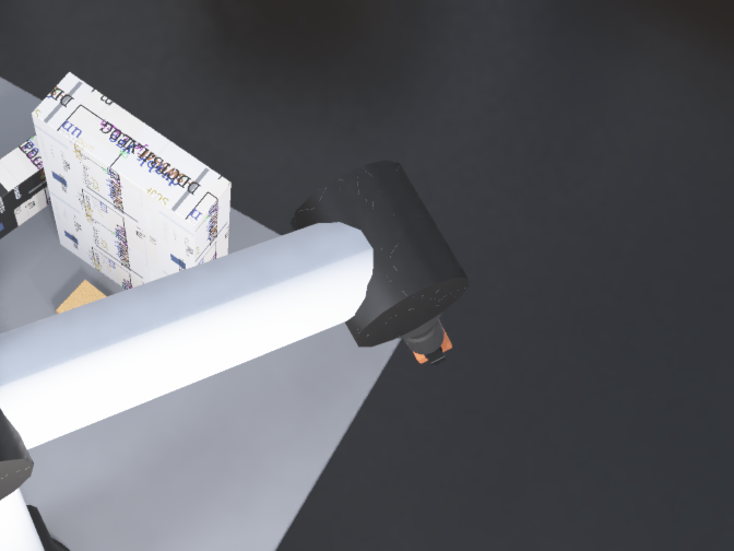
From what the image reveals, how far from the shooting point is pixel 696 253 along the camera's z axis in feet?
9.12

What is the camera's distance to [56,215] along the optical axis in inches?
64.39

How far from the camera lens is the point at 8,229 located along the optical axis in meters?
1.70

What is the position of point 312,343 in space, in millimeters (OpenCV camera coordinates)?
(-62, 78, 1702)

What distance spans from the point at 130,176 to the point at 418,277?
1.290 ft

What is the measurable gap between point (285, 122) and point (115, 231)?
49.93 inches

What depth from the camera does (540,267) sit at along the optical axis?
2.74 meters

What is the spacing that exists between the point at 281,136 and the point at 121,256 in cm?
120.2

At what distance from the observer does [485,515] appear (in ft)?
8.37

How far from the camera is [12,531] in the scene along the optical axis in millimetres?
1162

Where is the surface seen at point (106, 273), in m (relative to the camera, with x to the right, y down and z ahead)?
(-0.297, -0.002, 1.696)

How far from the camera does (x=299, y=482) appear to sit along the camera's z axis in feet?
5.38

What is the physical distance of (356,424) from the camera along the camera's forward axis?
2.59 m

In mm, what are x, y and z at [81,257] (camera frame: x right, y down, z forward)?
(-328, -21, 1705)

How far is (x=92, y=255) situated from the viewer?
5.485 feet

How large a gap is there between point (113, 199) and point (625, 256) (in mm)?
1480
